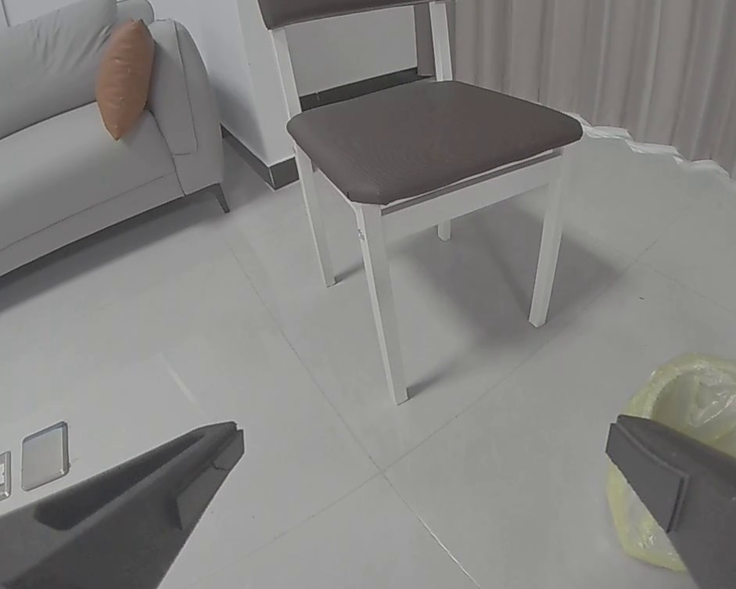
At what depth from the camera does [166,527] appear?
0.074 m

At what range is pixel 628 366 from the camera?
70.2cm

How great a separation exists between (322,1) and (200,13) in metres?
1.006

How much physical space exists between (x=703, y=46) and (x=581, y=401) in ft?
4.292

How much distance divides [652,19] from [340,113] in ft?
4.279

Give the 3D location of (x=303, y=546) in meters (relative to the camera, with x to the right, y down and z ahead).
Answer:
(-0.105, 0.387, 0.582)

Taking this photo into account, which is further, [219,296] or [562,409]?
[219,296]

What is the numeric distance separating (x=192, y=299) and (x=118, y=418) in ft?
1.166

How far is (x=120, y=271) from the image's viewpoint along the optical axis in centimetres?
116.5

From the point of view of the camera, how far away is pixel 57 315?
104.5cm

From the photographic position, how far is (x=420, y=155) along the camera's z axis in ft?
1.591

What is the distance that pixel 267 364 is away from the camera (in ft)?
2.794

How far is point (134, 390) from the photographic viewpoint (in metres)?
0.835

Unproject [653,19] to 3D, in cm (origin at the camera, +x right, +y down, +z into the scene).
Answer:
(101.5, -96.0, 101.2)

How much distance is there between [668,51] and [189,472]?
172.1 centimetres

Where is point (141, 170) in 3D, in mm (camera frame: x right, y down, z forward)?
(-661, -334, 1060)

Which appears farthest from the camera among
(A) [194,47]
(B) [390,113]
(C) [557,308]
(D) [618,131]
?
(D) [618,131]

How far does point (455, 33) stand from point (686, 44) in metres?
1.213

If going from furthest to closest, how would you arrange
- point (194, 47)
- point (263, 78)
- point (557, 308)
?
1. point (263, 78)
2. point (194, 47)
3. point (557, 308)

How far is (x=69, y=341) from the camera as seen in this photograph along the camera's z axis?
37.83 inches

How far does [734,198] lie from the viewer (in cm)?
101.2

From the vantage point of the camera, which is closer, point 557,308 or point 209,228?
point 557,308
